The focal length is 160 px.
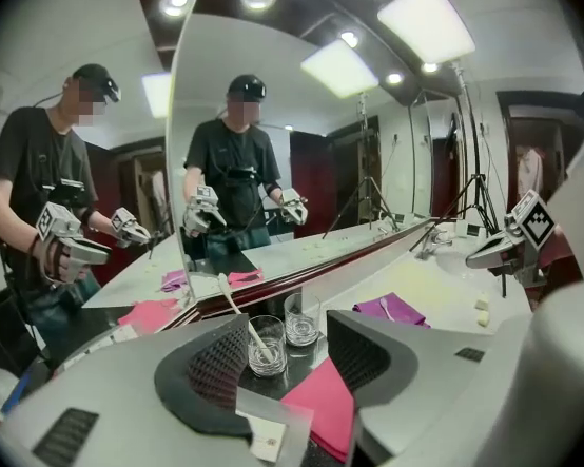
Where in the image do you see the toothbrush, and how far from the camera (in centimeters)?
(266, 349), 21.5 centimeters

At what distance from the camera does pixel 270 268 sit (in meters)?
0.698

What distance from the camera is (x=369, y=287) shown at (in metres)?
0.501

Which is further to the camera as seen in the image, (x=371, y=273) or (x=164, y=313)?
(x=371, y=273)

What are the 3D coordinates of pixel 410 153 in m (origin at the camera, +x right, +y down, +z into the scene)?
(1.144, -0.766, 1.236)

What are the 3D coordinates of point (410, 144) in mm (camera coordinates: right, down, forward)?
(1146, -847, 1215)

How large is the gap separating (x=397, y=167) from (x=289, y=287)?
5.527ft

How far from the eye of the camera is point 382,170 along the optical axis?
1.535m

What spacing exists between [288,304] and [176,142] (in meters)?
1.748

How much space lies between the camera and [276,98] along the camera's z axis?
1352mm

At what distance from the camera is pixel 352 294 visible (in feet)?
1.542

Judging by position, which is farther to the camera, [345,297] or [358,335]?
[345,297]

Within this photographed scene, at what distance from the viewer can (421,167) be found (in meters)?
1.243

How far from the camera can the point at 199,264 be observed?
0.744 m

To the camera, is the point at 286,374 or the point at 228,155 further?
the point at 228,155

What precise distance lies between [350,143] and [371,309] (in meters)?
2.179

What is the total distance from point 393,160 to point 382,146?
0.733 feet

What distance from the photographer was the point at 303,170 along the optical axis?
1890mm
